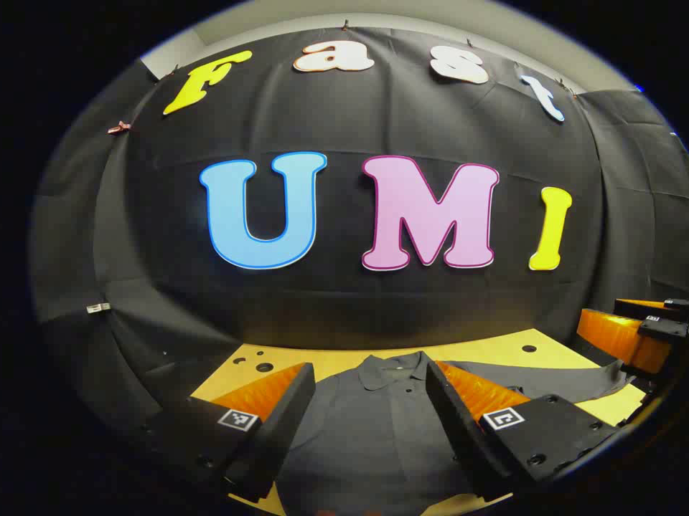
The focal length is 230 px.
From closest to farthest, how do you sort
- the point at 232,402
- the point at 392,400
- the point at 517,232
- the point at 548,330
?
the point at 232,402
the point at 392,400
the point at 517,232
the point at 548,330

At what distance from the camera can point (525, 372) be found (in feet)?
1.211

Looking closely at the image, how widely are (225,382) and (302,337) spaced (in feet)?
0.949

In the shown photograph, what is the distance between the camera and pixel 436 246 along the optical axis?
0.514m

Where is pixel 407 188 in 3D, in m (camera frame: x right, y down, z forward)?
(0.138, -0.181, 0.482)

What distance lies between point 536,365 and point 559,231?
46.2 cm

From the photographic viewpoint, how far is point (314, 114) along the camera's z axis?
45.3 centimetres

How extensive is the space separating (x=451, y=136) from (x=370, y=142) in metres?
0.204

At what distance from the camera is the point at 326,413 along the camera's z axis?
39.3 centimetres

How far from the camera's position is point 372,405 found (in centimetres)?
41.7

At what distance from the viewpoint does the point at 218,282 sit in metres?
0.581

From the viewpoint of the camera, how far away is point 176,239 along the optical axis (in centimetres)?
54.4

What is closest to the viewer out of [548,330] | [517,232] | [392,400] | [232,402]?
[232,402]

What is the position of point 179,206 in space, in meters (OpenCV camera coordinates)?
(-0.472, -0.165, 0.515)

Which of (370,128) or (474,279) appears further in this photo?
(474,279)

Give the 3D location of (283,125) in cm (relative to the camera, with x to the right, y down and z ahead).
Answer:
(-15.9, -36.7, 46.1)

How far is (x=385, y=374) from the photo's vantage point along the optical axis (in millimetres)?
537

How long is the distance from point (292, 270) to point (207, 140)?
1.570 ft

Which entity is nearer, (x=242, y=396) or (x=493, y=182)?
(x=242, y=396)

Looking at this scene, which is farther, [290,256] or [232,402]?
[290,256]

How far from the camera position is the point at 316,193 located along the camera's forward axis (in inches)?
19.80

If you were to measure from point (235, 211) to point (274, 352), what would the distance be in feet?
1.634

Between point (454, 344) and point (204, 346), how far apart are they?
85.0cm
